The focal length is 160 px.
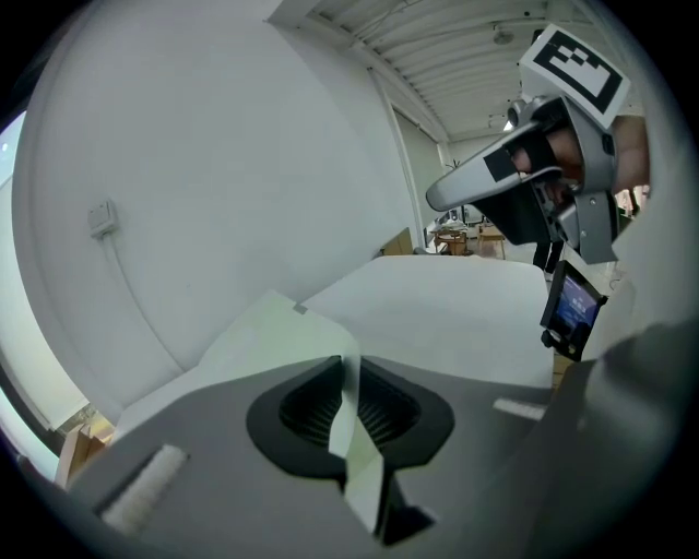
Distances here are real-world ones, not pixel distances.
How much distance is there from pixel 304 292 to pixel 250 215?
35.3cm

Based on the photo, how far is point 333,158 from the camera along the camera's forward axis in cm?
74.2

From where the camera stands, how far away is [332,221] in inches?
29.75

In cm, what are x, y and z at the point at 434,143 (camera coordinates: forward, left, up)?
(319.3, -223.9, 334.6)

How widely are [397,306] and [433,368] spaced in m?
0.183

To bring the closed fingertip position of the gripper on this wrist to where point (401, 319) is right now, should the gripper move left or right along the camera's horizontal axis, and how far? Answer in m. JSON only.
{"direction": "right", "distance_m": 0.111}

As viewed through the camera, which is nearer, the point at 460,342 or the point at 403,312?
the point at 460,342

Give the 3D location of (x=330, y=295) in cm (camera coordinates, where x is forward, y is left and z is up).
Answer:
(54.0, 5.1, -6.6)

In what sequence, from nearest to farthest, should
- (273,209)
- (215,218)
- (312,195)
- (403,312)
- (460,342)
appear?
1. (460,342)
2. (403,312)
3. (215,218)
4. (273,209)
5. (312,195)

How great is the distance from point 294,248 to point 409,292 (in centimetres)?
44.9

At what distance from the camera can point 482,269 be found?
1.312 feet

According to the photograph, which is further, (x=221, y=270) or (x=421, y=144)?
(x=421, y=144)

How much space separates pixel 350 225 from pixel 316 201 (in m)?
0.230

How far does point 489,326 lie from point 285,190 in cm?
73.9

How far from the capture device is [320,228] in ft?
2.328

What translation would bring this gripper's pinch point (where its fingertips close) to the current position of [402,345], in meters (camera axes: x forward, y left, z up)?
(0.163, -0.094, -0.073)

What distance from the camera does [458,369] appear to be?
0.194m

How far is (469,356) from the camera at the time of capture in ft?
0.670

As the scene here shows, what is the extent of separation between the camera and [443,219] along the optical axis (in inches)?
139.63

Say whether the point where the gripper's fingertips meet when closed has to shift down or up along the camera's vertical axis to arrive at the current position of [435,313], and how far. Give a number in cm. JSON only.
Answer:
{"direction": "down", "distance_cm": 2.7}

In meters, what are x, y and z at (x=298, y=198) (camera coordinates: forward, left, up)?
(0.623, 0.192, 0.317)

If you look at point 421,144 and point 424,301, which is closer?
point 424,301

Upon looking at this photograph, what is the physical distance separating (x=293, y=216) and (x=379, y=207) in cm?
65.5

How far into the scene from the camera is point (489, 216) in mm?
106

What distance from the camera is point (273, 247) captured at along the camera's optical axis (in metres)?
0.566

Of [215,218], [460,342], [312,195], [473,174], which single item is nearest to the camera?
[473,174]

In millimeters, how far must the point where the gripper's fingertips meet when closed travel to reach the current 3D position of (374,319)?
265
